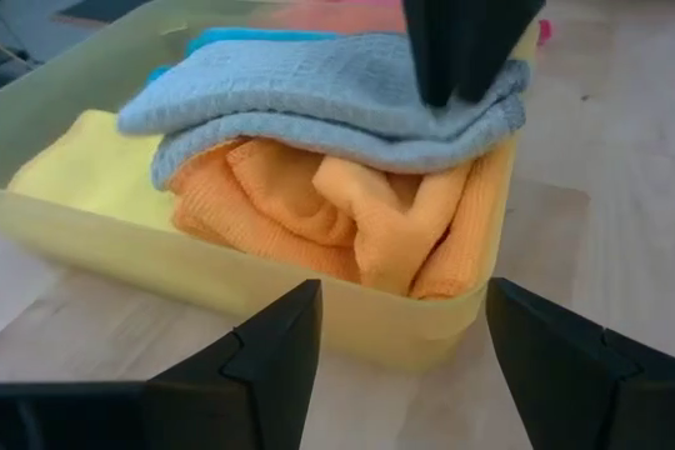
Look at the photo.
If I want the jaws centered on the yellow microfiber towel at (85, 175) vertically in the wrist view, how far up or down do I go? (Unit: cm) 0.6 up
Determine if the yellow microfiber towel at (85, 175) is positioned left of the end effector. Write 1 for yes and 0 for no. 1
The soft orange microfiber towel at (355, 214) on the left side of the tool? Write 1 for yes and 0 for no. 1
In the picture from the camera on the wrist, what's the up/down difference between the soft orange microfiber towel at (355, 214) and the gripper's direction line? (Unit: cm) 1.2 up
